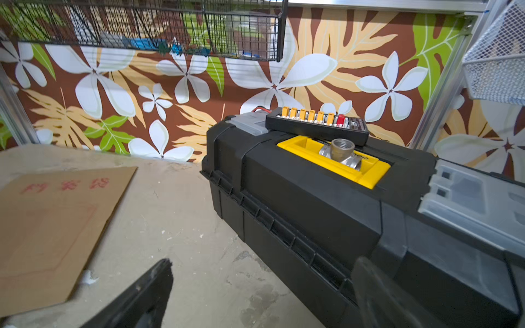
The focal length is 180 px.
Question: Which is the closer one to the gripper tips, the black toolbox at pixel (312,198) or the top bag at pixel (57,222)?
(a) the black toolbox (b) the top bag
Answer: a

